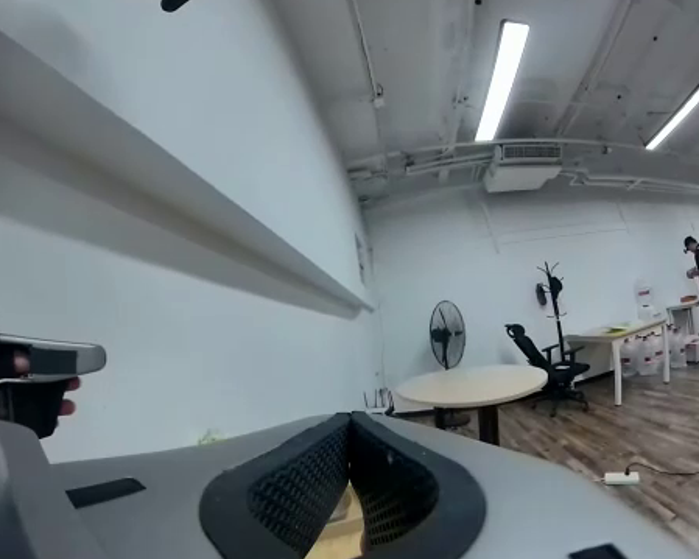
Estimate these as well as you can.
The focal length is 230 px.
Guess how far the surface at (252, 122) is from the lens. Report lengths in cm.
65.9 cm

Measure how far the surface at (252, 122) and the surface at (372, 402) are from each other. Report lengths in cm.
249.1 cm

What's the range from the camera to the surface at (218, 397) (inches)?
21.1 in

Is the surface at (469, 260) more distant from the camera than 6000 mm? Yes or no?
No

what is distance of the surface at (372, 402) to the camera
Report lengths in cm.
227.4 cm

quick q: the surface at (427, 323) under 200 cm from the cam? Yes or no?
No

